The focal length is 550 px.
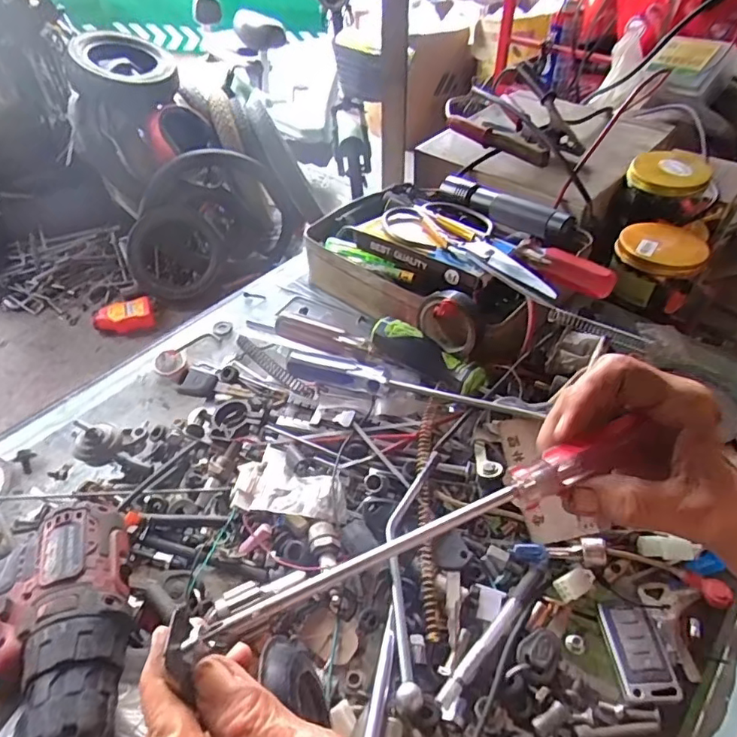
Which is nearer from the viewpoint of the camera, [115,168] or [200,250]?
[115,168]

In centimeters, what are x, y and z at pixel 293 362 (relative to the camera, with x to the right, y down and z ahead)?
(-6.5, -0.6, 47.5)

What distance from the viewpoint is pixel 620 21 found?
110.8 cm

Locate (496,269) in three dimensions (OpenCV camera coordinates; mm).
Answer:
(112, -86, 480)

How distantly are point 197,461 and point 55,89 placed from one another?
2.471m

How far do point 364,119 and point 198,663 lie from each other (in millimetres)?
2779

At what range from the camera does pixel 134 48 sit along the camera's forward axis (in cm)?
218.3

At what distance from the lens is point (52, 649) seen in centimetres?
27.4

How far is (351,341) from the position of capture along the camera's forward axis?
0.502 m

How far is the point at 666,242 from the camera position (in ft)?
1.853

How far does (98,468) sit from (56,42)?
2.492 metres

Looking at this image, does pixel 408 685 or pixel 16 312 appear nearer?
pixel 408 685

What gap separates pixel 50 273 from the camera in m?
2.259

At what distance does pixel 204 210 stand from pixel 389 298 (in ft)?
6.696

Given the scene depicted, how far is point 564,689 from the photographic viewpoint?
32.1cm

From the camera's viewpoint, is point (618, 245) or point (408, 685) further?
point (618, 245)

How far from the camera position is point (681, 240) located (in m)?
0.569

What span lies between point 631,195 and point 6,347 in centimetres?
216.6

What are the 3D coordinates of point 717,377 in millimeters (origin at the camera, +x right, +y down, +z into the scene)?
(327, 9, 516)

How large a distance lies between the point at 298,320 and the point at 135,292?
1.961 metres

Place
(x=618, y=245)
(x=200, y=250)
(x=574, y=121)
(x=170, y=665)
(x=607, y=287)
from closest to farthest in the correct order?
(x=170, y=665), (x=607, y=287), (x=618, y=245), (x=574, y=121), (x=200, y=250)

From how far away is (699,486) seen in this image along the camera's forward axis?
0.257 m

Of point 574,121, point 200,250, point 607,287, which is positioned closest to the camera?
point 607,287
